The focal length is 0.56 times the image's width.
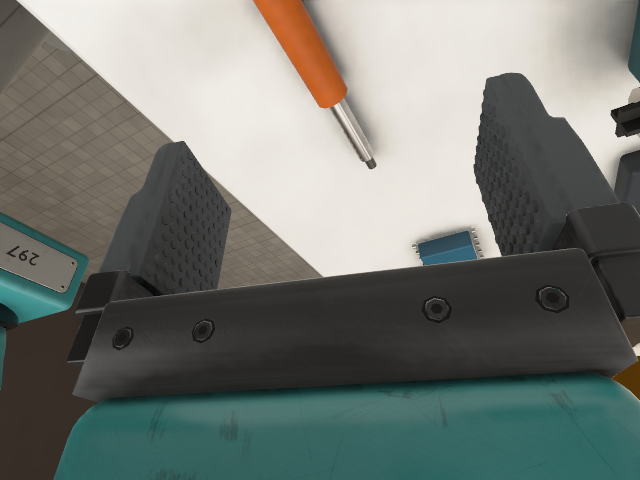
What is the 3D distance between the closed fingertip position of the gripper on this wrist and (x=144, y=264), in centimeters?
7.0

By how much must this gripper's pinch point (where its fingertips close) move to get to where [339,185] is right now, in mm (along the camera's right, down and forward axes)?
(9, -10, 138)

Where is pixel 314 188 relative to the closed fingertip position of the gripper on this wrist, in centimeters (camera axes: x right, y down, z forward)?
(-0.9, -0.8, 14.1)

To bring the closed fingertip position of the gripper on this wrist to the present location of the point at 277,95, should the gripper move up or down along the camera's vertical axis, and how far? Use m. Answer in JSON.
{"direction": "up", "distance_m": 0.052}

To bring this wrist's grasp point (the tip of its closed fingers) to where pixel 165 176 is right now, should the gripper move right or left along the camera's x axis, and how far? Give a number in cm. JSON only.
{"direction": "left", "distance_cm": 5.3}

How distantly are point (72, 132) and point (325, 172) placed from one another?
4.411ft

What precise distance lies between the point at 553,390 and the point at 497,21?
18.2 cm

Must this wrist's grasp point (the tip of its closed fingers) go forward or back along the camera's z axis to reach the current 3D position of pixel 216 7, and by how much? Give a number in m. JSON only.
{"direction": "forward", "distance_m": 0.040}

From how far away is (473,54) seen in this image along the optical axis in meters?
0.19

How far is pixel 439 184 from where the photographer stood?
26.6cm

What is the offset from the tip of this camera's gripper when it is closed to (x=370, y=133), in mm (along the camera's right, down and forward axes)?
(26, -37, 100)

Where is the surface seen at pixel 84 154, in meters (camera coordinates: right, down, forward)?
(-0.855, -0.310, 1.331)

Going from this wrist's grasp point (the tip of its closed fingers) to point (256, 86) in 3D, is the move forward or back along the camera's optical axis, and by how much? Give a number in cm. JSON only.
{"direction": "forward", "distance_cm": 7.3}

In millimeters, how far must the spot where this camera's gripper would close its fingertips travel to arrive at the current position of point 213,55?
105

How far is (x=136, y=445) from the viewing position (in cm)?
6.0

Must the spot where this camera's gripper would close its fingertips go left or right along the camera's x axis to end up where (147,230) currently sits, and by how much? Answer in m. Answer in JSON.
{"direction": "left", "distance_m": 0.053}

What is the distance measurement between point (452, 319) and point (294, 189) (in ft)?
0.72

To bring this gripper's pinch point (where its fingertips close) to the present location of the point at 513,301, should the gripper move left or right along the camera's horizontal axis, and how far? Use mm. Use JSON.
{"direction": "right", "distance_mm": 26}

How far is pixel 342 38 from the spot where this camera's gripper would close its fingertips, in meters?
0.09

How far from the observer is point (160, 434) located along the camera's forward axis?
0.198ft
